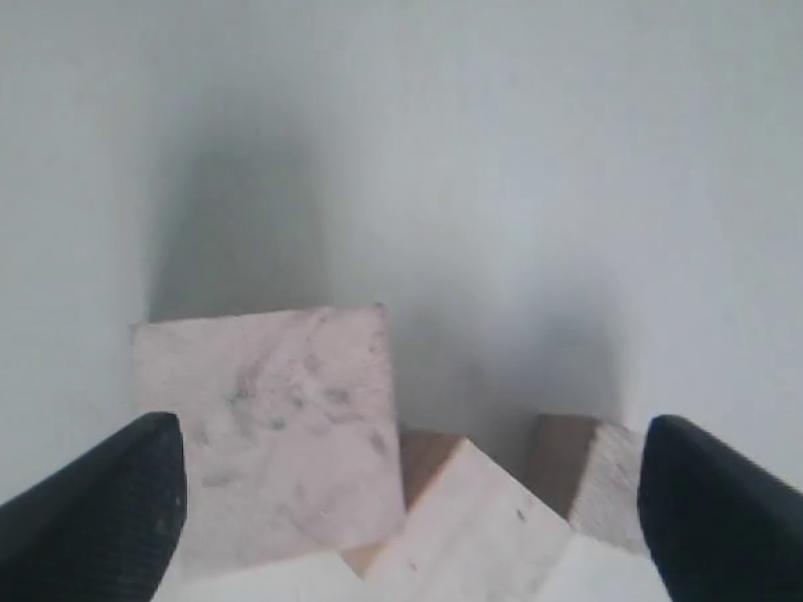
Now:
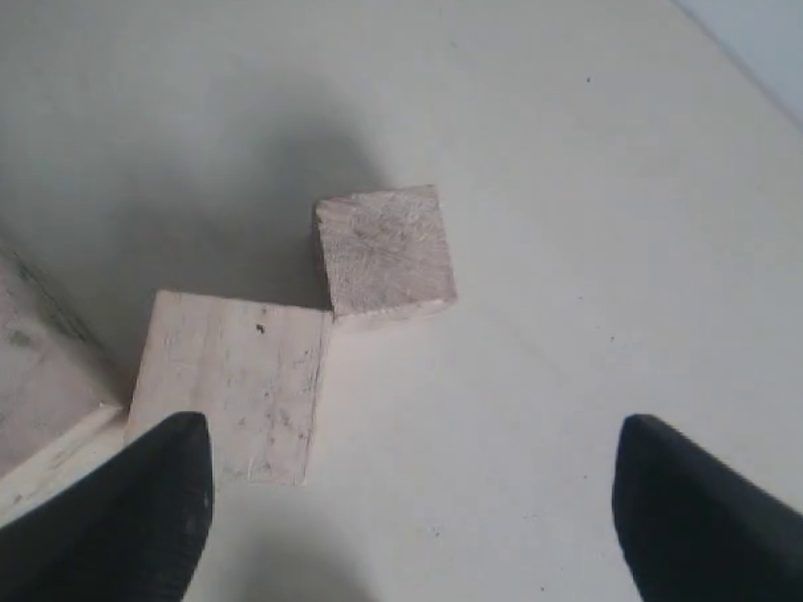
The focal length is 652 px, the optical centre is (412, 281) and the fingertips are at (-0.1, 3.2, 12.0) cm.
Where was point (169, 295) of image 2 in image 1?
[470, 445]
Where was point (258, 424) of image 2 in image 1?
[479, 599]
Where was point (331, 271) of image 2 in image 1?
[583, 487]
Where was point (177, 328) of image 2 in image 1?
[462, 477]
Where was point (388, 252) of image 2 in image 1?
[631, 494]
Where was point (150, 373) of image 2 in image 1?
[426, 505]
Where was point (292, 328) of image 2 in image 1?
[542, 528]
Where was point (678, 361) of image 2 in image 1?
out of view
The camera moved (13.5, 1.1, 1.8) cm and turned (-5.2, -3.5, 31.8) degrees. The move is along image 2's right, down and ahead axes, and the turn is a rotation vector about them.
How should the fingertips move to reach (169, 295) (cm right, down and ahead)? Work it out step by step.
Same point in image 1: (470, 445)
Lens distortion: small
Corrected for the turn = (470, 445) rotated by (5.2, 3.5, -31.8) degrees = (569, 322)
Disparity in x = 569 - 169 = 400 px
Pixels from centre = 569 - 412 = 157 px
Depth = (focal length · move right - pixels from centre · move ahead) / disparity = (652 · 13.5 - 157 · 1.8) / 400 = (8802 - 282.6) / 400 = 8519.4 / 400 = 21.3 cm
Right of the camera = (x - centre x) · depth / focal length = (169 - 412) · 21.3 / 652 = -7.9 cm
Down from the camera = (y - centre y) · depth / focal length = (295 - 281) · 21.3 / 652 = 0.5 cm
From the fingertips = (right, down, depth) - fingertips = (-7.9, 0.5, 21.3) - (-0.1, 3.2, 12.0) = (-7.8, -2.7, 9.3) cm
Between the fingers? no
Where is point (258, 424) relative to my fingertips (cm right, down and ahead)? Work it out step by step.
Same point in image 1: (479, 599)
Lens distortion: small
Corrected for the turn = (479, 599) rotated by (5.2, 3.5, -31.8) degrees = (654, 445)
Disparity in x = 654 - 258 = 396 px
Pixels from centre = 654 - 412 = 242 px
Depth = (focal length · move right - pixels from centre · move ahead) / disparity = (652 · 13.5 - 242 · 1.8) / 396 = (8802 - 435.6) / 396 = 8366.4 / 396 = 21.1 cm
Right of the camera = (x - centre x) · depth / focal length = (258 - 412) · 21.1 / 652 = -5.0 cm
Down from the camera = (y - centre y) · depth / focal length = (424 - 281) · 21.1 / 652 = 4.6 cm
From the fingertips = (right, down, depth) - fingertips = (-5.0, 4.6, 21.1) - (-0.1, 3.2, 12.0) = (-4.9, 1.4, 9.1) cm
Between the fingers? no
